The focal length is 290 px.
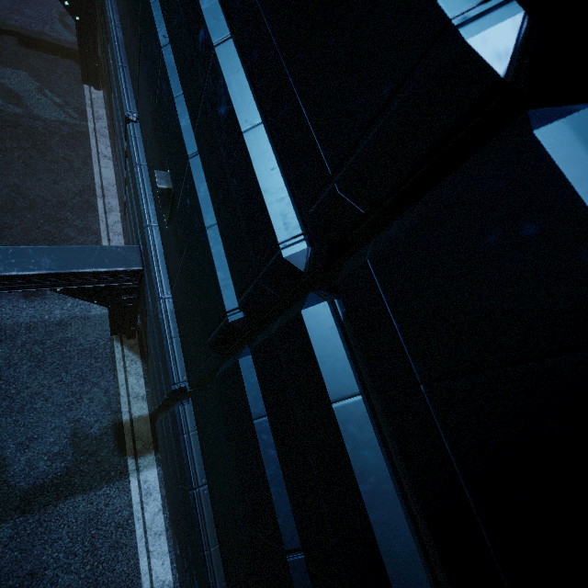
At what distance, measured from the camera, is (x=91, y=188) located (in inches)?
454

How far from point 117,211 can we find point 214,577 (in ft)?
39.4

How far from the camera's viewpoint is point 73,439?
824cm

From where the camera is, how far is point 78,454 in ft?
26.8

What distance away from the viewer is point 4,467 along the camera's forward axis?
743 cm

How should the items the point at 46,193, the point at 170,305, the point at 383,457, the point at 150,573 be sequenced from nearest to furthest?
the point at 383,457, the point at 170,305, the point at 150,573, the point at 46,193

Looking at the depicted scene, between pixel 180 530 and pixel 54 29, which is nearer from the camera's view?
pixel 180 530

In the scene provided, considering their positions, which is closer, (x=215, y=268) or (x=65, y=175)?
(x=215, y=268)

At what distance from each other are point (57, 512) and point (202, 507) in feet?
21.0

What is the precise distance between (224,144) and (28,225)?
11.8 meters

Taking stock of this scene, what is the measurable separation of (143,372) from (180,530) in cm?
546

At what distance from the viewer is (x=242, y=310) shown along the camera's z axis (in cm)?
193

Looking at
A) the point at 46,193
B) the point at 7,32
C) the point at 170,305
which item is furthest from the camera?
the point at 7,32

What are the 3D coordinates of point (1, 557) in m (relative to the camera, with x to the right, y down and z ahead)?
(-6.80, 6.12, 6.83)

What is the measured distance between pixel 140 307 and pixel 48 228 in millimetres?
5749

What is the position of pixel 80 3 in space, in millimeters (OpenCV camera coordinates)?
(-7896, -10748, 10867)

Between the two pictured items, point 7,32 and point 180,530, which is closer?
point 180,530

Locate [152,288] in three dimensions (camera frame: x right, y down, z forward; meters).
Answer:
(-2.56, -0.11, 5.33)

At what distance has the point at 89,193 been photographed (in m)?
11.4

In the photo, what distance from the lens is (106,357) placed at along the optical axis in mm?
9414

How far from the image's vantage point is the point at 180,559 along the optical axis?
18.8 feet

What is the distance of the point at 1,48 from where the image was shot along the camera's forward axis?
1226 cm

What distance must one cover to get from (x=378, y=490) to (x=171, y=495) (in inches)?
259
